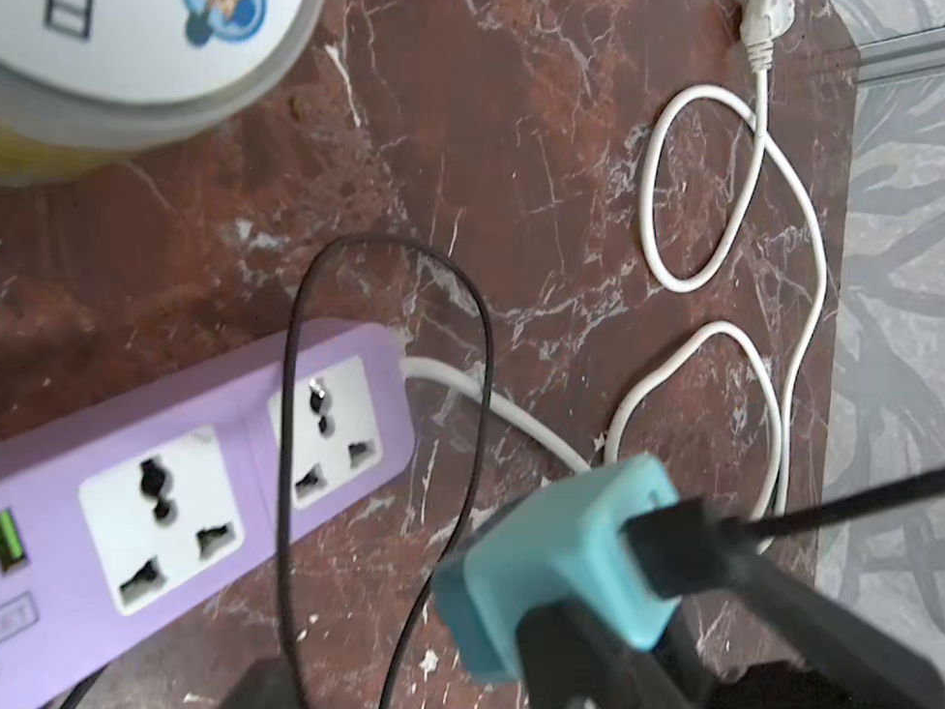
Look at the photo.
If objects are stored in an array ordered by image column, with index 0 at the left, which gets the last index: the long purple power strip at (41, 549) or the teal charger plug at (550, 553)? -> The teal charger plug.
After rotating the image a quarter turn to the left, would the long purple power strip at (41, 549) sit above or below the teal charger plug at (550, 553)? -> Below.
